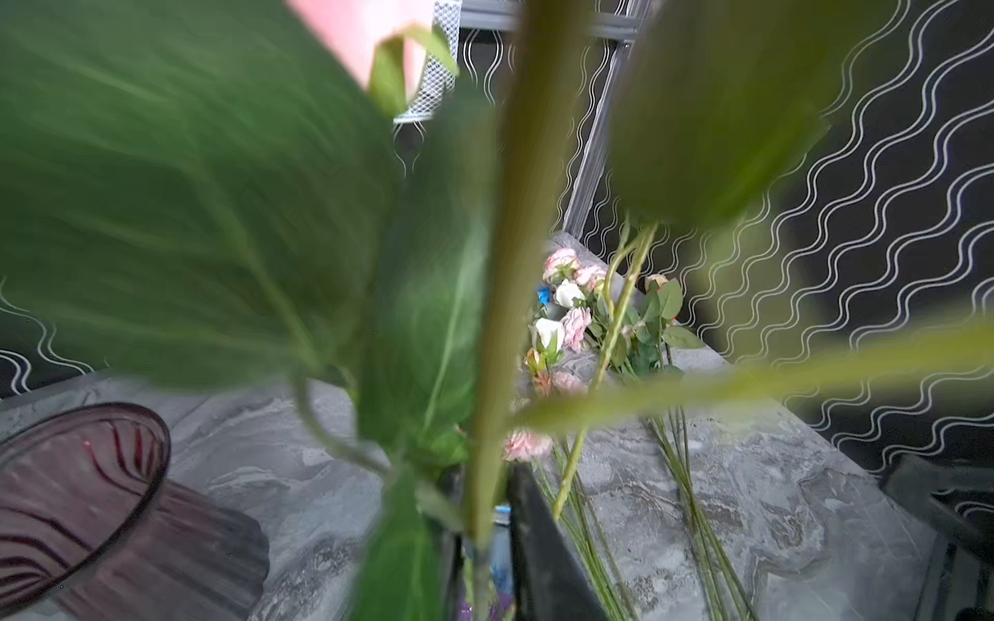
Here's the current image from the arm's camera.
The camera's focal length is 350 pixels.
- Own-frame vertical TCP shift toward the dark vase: down
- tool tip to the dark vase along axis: 59 millimeters
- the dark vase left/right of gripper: left
